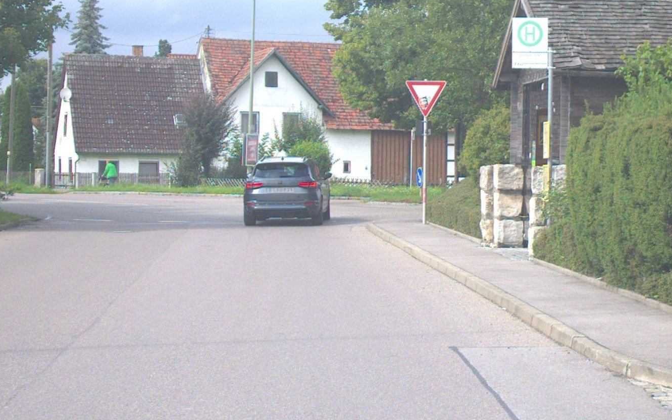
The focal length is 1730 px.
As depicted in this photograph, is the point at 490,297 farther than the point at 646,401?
Yes

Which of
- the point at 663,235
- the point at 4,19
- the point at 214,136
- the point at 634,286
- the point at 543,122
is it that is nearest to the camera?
the point at 663,235

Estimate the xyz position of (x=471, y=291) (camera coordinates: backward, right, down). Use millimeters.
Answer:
(-20062, 1572, 937)

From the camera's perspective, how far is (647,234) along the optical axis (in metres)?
16.4

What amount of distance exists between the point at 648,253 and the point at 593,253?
8.21 ft

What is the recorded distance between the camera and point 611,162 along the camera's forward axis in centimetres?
1809

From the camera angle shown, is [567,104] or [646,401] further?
[567,104]

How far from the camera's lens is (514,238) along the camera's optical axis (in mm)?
27161

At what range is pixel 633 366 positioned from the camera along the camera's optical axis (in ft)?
39.9

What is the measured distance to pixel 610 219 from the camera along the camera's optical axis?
18.5 metres

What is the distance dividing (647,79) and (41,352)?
37.0ft

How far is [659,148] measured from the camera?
1601 cm

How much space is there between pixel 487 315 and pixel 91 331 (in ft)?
13.3

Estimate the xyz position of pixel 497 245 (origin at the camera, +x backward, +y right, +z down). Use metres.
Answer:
(-27.92, 2.61, 0.57)

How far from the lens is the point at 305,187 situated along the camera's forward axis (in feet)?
128

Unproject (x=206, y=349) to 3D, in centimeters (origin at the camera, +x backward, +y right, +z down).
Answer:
(-1414, -106, 113)

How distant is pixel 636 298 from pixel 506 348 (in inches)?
138

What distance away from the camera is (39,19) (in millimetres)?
38661

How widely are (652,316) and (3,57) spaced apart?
24466 mm

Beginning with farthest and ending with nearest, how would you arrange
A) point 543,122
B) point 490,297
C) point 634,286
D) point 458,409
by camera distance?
point 543,122
point 490,297
point 634,286
point 458,409

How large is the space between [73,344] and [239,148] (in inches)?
2404

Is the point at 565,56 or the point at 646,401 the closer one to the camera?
the point at 646,401

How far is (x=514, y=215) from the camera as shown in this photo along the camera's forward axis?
27.2 metres
